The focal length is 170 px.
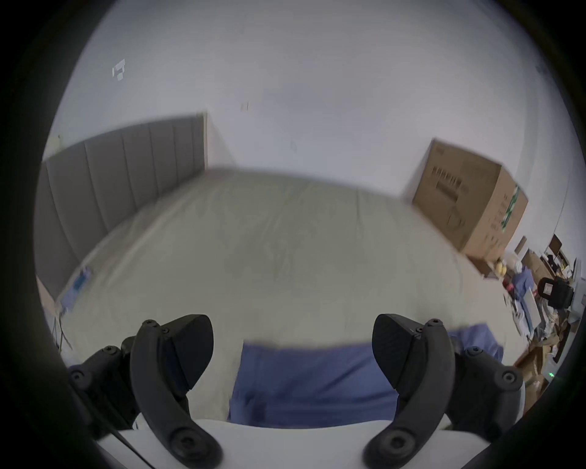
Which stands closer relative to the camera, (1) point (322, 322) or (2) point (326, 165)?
(1) point (322, 322)

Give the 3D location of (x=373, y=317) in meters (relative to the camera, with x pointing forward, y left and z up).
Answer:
(0.314, -0.168, -0.173)

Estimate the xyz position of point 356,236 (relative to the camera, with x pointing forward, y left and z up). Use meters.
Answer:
(0.531, -0.200, -0.004)

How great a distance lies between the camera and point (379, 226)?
60.6 cm

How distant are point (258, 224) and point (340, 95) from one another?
89.7 cm

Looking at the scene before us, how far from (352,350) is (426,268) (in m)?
0.401

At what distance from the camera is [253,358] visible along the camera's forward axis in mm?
227

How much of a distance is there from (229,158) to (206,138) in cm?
21.6

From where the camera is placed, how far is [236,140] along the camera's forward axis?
98.7 centimetres

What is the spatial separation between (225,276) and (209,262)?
57 millimetres

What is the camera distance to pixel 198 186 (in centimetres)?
65.4

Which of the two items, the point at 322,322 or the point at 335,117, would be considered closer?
the point at 322,322

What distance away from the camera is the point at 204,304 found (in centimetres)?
28.5

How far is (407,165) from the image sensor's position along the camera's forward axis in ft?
3.106

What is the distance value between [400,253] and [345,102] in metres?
0.880

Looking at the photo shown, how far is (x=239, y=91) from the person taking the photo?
784 mm

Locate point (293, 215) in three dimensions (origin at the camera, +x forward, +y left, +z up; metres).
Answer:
(0.567, 0.001, 0.064)

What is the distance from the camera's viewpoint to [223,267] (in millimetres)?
362

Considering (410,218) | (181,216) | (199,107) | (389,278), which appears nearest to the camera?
(389,278)

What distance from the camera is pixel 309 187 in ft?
2.590

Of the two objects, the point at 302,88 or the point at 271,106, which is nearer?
the point at 302,88

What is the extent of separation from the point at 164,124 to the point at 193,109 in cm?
49.2

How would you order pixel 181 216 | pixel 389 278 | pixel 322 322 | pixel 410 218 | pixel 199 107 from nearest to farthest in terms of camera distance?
1. pixel 322 322
2. pixel 389 278
3. pixel 181 216
4. pixel 410 218
5. pixel 199 107
